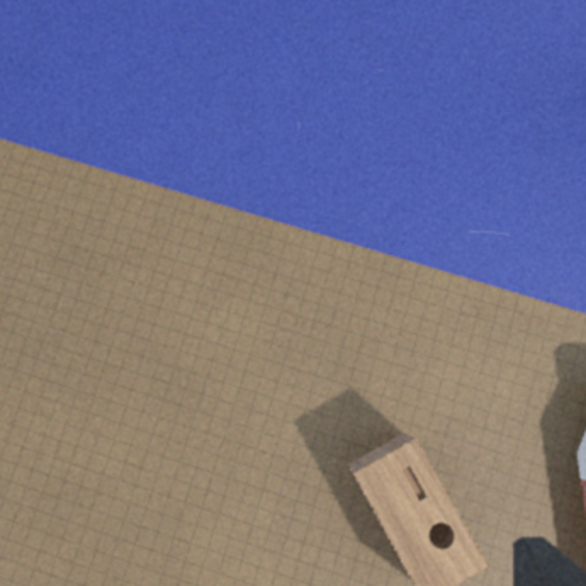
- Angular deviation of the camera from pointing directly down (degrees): 7
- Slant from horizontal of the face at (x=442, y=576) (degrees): 0
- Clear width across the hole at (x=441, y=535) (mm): 13
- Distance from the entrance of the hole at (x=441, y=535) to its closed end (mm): 18
